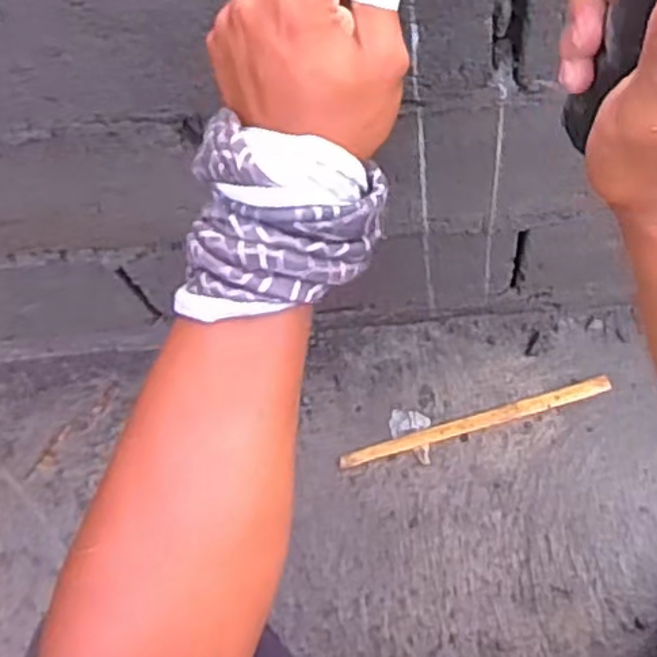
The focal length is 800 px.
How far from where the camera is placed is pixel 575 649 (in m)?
0.888

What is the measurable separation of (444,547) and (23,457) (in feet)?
1.663

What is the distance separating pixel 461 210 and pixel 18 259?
43.0 cm

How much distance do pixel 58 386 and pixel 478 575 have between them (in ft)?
1.815

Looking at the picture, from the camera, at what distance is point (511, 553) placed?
3.032ft

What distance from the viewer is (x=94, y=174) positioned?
0.680m

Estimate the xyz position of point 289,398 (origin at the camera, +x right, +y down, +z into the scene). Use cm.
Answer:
(-1.7, 3.2, 39.2)

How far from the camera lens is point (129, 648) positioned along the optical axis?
0.354 metres

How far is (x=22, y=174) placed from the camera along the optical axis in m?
0.677

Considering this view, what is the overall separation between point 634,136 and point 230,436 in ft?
0.720

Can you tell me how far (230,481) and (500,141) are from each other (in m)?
0.382

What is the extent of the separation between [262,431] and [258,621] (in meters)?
0.086

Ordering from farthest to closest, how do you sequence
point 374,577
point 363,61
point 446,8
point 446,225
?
point 374,577 → point 446,225 → point 446,8 → point 363,61

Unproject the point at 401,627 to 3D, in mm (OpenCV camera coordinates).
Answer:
(85, 323, 913)

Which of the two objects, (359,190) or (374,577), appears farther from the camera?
(374,577)

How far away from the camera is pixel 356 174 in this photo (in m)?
0.373

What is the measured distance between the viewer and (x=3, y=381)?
107.7 cm

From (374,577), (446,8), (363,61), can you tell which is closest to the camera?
(363,61)

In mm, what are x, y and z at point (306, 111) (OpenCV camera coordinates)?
(-9, -96, 352)

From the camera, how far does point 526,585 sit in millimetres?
912

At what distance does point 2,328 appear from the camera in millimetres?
980

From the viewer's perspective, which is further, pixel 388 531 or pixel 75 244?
pixel 388 531

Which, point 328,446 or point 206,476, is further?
point 328,446
